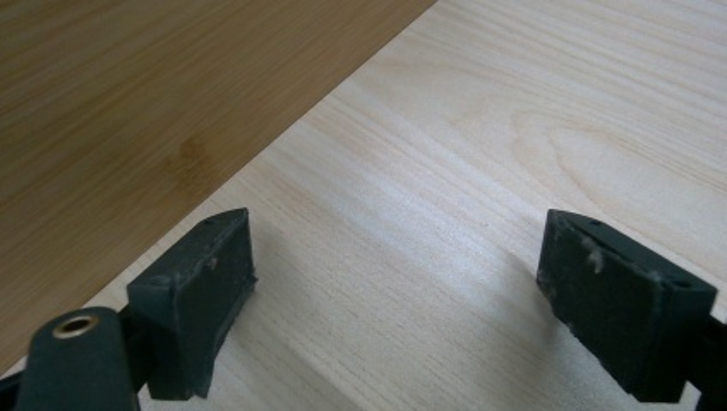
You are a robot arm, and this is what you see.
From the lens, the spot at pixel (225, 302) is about 0.075 metres away.
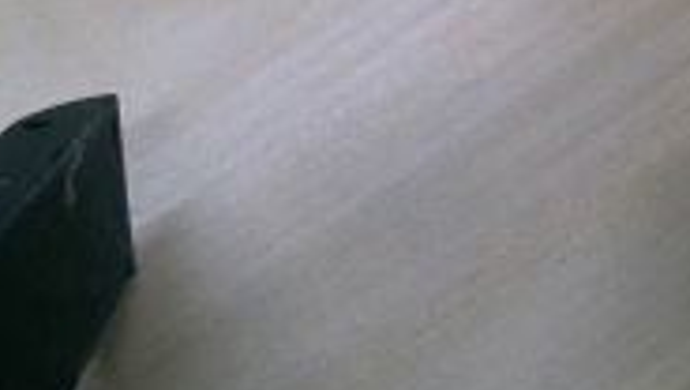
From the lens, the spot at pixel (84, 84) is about 0.115 metres away.
